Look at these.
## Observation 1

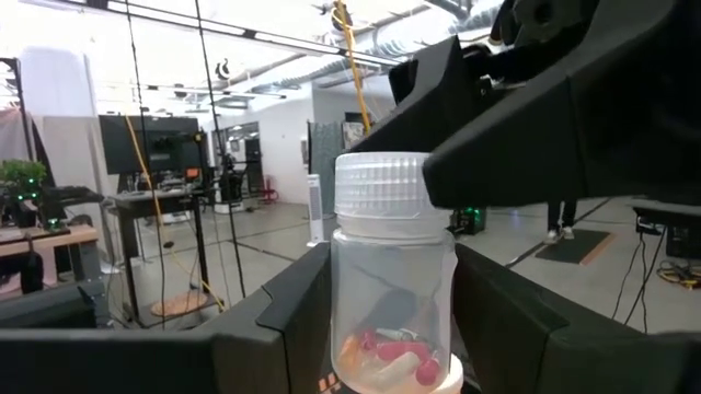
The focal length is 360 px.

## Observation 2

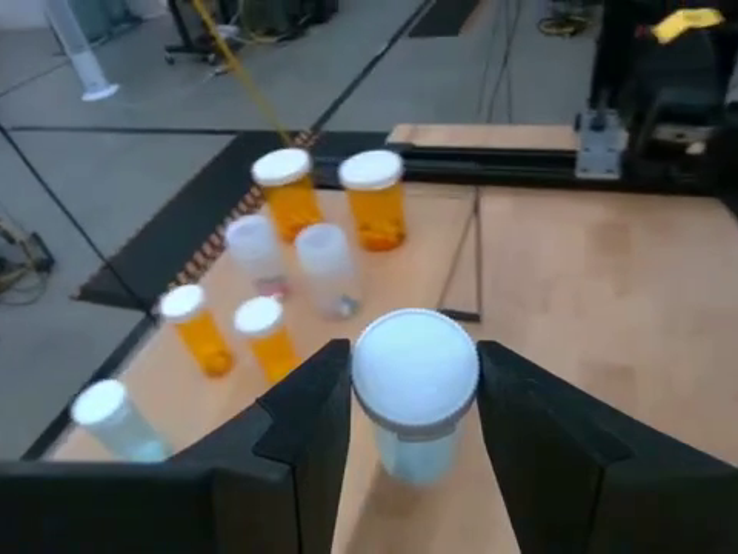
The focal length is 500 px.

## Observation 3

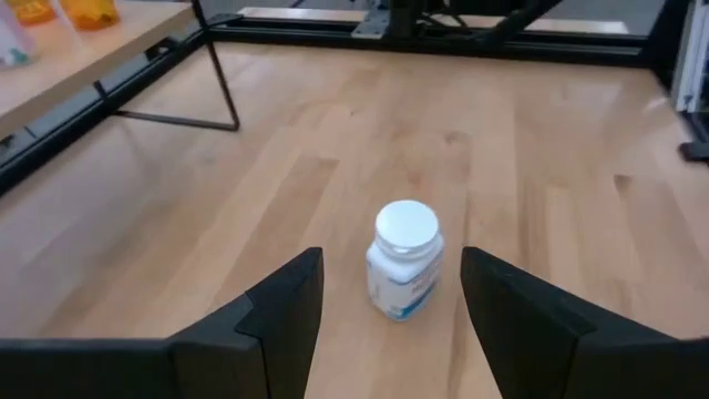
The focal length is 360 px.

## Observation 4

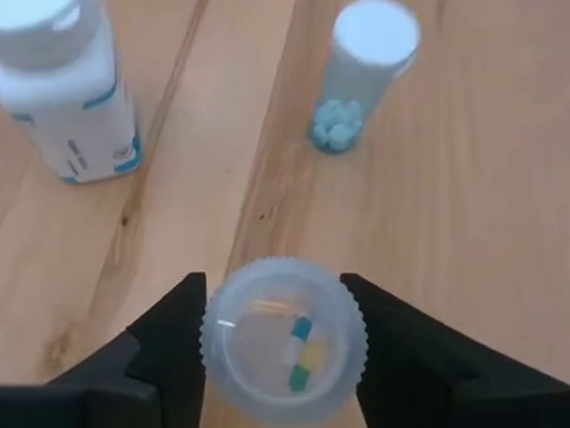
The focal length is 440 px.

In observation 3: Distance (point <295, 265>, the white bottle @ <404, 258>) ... 0.14 m.
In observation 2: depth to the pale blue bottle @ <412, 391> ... 0.10 m.
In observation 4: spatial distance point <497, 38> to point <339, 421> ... 0.19 m.
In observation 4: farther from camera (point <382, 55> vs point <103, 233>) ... Point <103, 233>.
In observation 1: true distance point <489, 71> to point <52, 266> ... 2.46 m.
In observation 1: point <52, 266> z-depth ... 1.90 m.
